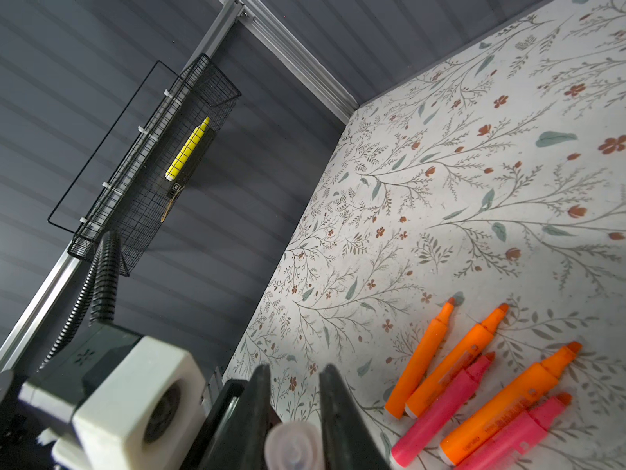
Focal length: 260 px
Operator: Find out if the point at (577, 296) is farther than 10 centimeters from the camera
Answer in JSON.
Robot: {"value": true}
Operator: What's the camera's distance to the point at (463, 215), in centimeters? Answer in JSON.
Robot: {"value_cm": 30.7}
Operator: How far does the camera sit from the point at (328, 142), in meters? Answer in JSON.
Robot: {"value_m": 0.746}
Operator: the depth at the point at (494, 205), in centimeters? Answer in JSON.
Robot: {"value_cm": 28.4}
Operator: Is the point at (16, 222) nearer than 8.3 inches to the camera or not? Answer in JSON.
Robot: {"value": false}
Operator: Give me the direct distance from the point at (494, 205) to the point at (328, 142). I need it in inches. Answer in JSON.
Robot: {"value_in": 20.9}
